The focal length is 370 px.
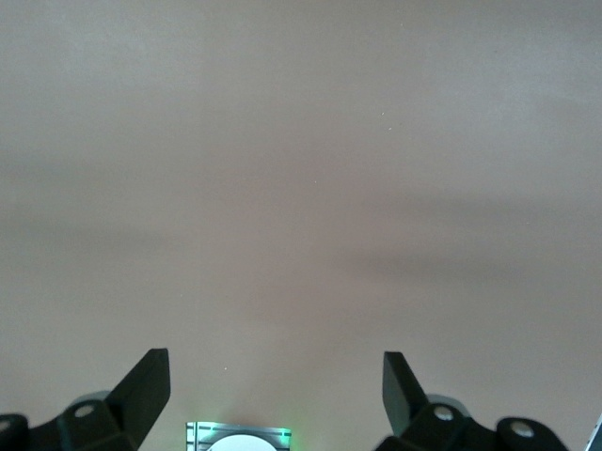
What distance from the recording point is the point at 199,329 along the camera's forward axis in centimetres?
60.5

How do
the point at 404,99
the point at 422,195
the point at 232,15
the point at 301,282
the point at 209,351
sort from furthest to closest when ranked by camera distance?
the point at 209,351 → the point at 301,282 → the point at 422,195 → the point at 404,99 → the point at 232,15

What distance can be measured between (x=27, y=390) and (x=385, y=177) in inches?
28.24

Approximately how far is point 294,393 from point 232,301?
0.696 feet

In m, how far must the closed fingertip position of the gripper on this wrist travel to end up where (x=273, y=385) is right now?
0.53

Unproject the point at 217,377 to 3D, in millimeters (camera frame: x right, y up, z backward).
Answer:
(-150, -264, -636)

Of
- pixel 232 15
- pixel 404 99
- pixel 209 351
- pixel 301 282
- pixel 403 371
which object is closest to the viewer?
pixel 403 371

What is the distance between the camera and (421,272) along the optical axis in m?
0.57

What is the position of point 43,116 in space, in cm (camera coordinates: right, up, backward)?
(-35.7, 15.3, -49.6)

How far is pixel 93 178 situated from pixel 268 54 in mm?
305

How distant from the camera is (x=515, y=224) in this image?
54.9 cm

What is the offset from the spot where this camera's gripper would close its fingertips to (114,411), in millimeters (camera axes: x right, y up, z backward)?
(-48, 2, 51)

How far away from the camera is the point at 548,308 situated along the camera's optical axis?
1.950ft

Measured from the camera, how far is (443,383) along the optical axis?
0.64 meters

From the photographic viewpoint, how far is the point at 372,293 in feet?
1.92

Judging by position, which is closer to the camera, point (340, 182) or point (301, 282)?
point (340, 182)

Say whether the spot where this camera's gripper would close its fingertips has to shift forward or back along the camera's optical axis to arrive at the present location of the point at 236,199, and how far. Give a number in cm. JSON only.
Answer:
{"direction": "forward", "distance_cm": 37.1}

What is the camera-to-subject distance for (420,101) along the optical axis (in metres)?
0.49

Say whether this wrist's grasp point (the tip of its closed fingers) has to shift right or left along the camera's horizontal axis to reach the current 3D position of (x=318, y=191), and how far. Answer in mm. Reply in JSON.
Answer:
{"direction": "right", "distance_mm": 33}

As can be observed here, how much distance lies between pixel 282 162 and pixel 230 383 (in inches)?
15.83

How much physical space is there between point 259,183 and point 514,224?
38.9cm

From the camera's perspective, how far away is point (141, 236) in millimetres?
552

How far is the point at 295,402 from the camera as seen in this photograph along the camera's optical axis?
0.65 metres

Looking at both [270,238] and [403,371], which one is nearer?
[403,371]

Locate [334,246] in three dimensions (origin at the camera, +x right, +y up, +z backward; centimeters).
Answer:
(4.7, -3.0, -55.8)

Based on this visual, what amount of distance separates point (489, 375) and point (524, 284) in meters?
0.18

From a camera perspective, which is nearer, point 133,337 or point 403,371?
point 403,371
